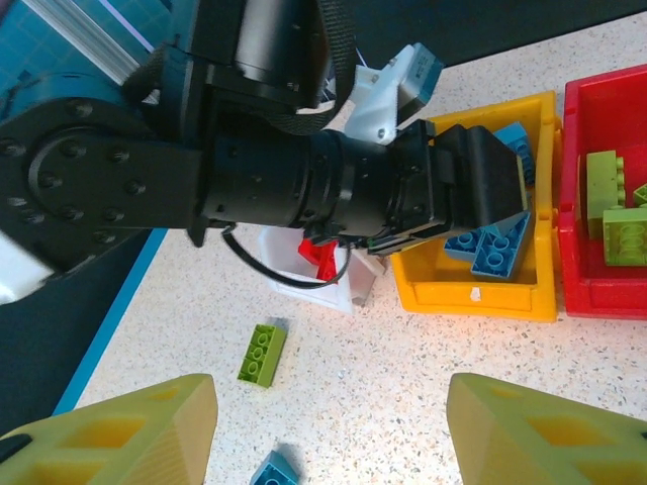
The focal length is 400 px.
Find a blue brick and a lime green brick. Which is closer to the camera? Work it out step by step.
Blue brick: pixel (513, 135), depth ≈ 33.0 cm
Lime green brick: pixel (268, 338), depth ≈ 42.9 cm
Comparison: 33.0 < 42.9
Closer: blue brick
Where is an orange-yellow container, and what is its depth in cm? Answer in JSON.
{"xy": [437, 283], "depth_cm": 32.5}
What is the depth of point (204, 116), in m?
0.16
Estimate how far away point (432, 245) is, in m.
0.39
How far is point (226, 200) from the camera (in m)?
0.18
